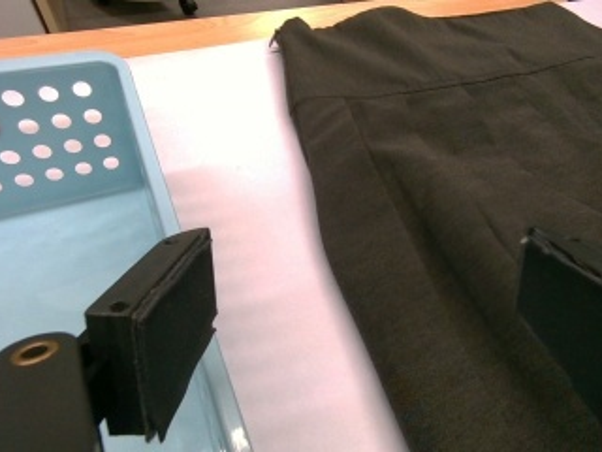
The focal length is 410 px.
Out of the surface at (76, 25) and the surface at (59, 49), closest to the camera is the surface at (59, 49).
The straight-line distance between the surface at (587, 151) and the surface at (599, 17) is 322 mm.
Taking depth into account, the surface at (125, 149) and the surface at (548, 123) are 299 mm apart.
Relative to the camera, the surface at (548, 123) sits at a depth of 301 mm.
